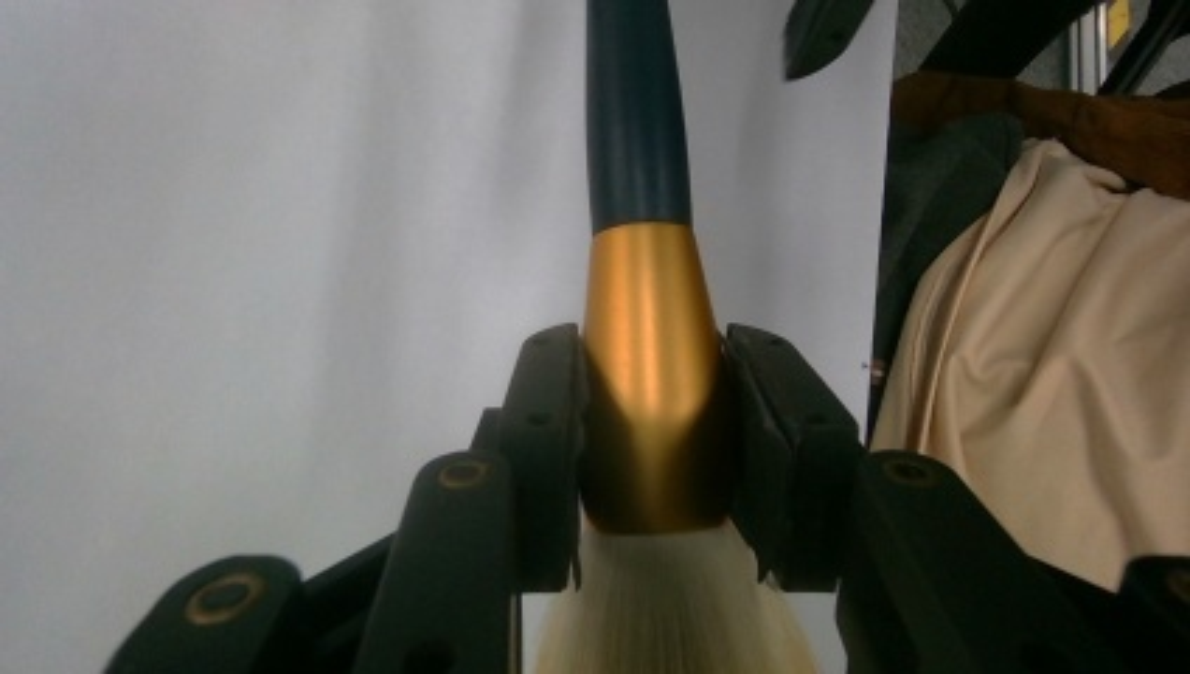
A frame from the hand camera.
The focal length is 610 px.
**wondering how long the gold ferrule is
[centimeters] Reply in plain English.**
The longest visible dimension of the gold ferrule is 4.1 cm.

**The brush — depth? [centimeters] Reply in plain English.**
The distance from the camera to the brush is 7.3 cm.

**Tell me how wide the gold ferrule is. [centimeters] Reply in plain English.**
Side to side, the width of the gold ferrule is about 1.8 cm.

